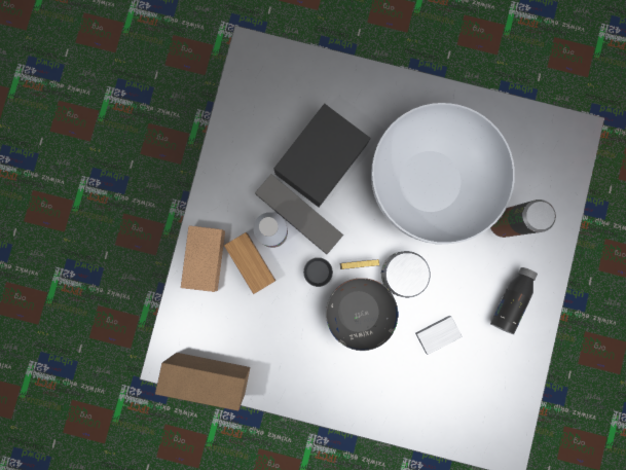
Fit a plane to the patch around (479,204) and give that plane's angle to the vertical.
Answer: 51°
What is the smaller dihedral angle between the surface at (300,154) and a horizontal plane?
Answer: 0°
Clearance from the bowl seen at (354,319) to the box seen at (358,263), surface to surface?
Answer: 22 millimeters
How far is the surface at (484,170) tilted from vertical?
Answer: 51°
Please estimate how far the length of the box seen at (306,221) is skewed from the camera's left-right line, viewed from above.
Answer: 40°
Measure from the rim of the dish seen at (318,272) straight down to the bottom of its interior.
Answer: 15 millimeters
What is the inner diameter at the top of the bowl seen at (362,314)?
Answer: 125 millimeters
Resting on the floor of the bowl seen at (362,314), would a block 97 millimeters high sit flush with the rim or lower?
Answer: No
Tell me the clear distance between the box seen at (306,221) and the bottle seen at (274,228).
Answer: 6 millimeters
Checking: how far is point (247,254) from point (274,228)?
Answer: 118 millimeters
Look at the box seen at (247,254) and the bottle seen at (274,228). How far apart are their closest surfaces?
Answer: 13 millimeters
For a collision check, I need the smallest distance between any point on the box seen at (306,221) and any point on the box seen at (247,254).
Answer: 65 millimeters
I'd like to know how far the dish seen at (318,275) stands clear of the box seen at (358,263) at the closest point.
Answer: 16 millimeters
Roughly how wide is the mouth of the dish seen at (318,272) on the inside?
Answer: 52 millimeters
